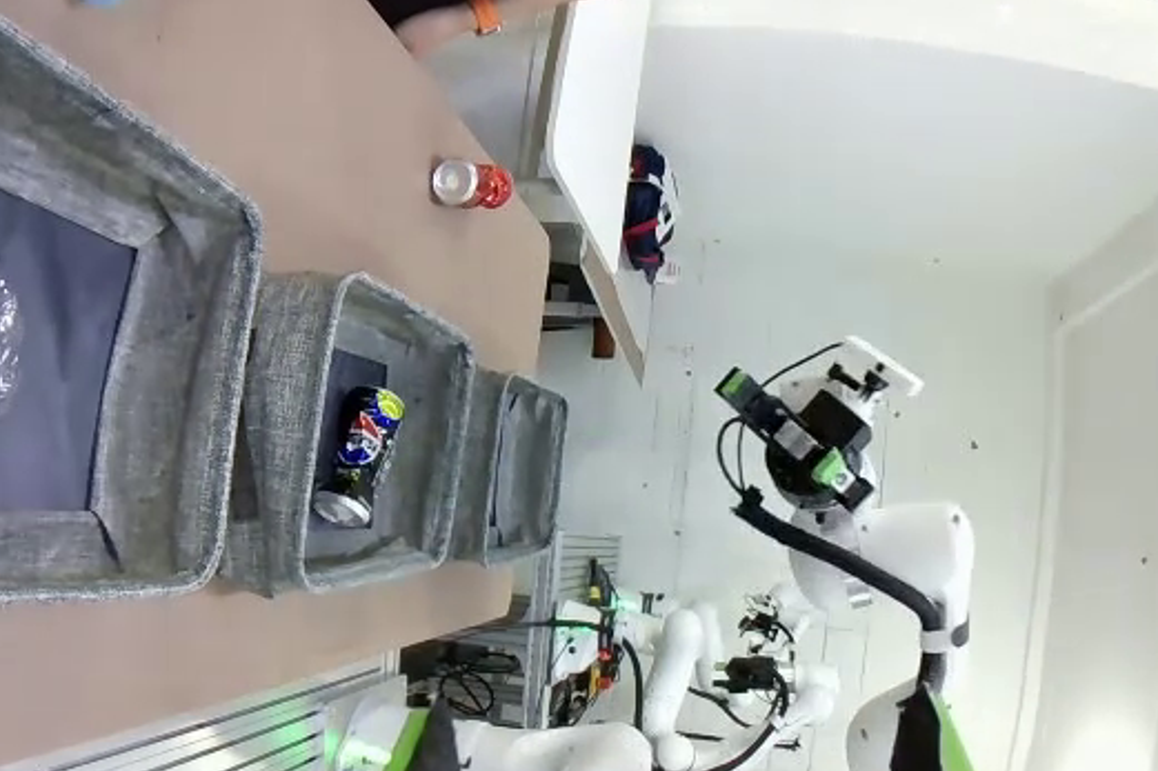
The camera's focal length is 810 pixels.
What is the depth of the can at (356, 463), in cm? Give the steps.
Actual size ≈ 12.2 cm
Opposite edges: (337, 525), (381, 388)
Size in pixels = √((381 − 337)² + (525 − 388)²) = 144 px
Depth = focal length × actual size ÷ size in pixels = 810 × 12.2 ÷ 144 = 68.6 cm
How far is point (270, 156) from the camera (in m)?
0.512
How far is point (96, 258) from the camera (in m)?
0.362
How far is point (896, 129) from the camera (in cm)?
233.9
